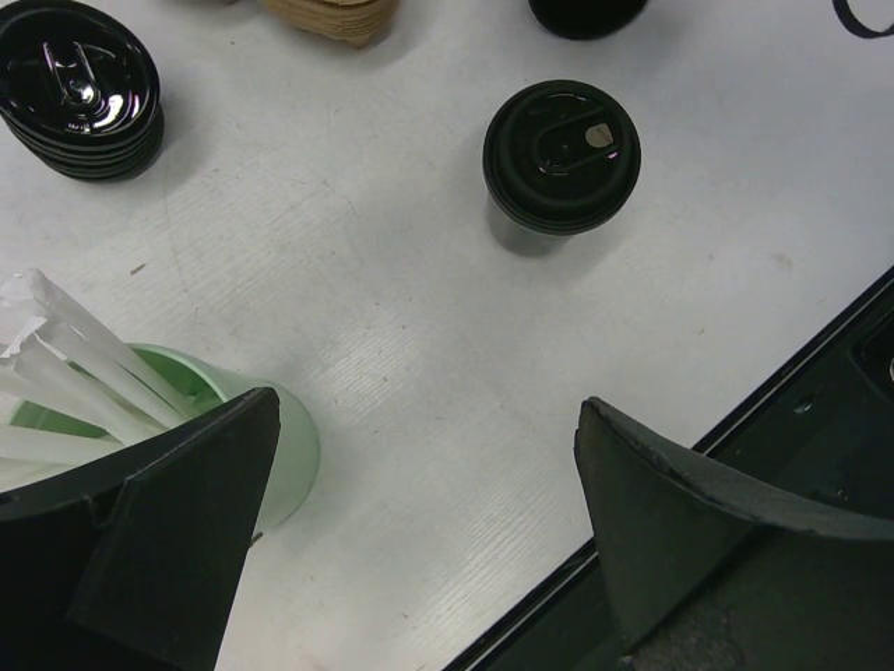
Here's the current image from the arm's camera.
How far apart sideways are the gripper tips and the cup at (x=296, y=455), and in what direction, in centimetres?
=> Left: 8.3 centimetres
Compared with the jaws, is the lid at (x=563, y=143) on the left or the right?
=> Right
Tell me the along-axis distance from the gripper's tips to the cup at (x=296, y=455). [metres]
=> 0.071 metres
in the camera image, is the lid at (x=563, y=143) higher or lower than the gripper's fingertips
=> Higher
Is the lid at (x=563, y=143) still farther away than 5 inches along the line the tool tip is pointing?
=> Yes
